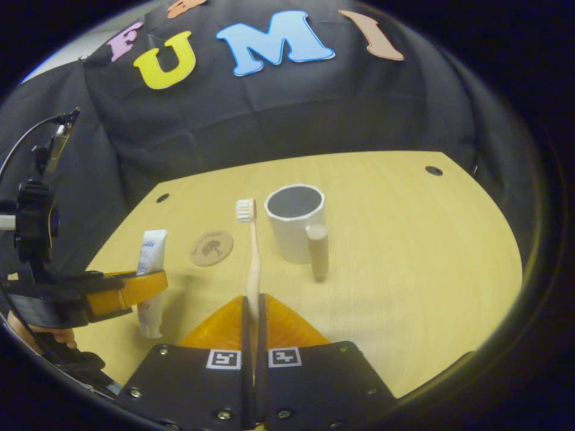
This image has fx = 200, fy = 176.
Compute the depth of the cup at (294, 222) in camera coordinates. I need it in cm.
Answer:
21.9 cm.
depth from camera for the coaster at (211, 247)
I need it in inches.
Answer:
12.9 in.
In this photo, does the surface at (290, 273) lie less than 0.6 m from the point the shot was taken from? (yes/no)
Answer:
Yes.
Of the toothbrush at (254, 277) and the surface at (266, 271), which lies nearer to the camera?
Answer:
The toothbrush at (254, 277).
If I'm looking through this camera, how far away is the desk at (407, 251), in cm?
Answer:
24.6 cm.
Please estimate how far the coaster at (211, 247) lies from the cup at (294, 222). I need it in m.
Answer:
0.192 m.
